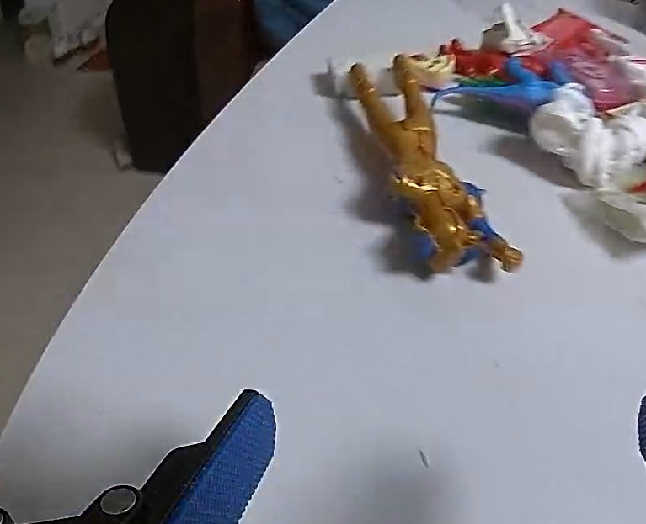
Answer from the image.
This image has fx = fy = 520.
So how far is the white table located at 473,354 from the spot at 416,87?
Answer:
Around 17.0 centimetres
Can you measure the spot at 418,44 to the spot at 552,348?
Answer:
Around 30.8 centimetres
